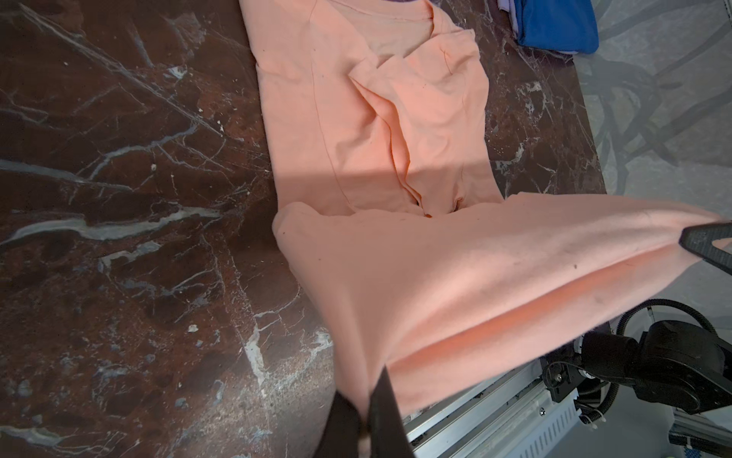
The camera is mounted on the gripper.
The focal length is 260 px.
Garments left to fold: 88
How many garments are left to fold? 88 garments
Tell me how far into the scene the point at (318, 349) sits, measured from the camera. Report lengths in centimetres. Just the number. 23.6
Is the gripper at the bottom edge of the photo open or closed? It is closed, pinching the fabric between its fingers.
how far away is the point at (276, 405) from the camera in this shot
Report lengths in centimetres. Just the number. 21.5
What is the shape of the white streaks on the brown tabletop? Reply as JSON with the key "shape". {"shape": "thin, irregular, branching lines"}
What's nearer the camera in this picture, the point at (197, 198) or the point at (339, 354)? point at (339, 354)
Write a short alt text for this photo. A robot's grippers lift part of a garment off a dark marbled tabletop.
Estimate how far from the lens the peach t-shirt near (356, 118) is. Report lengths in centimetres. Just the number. 28.2
